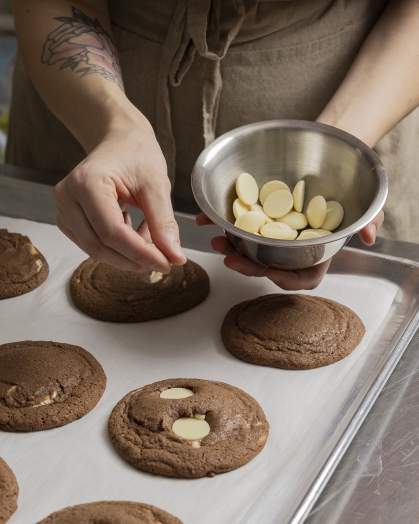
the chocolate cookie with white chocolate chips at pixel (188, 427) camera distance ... 53.8 centimeters.
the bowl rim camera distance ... 62.4 centimeters.
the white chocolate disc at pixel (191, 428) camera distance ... 53.7 centimeters.
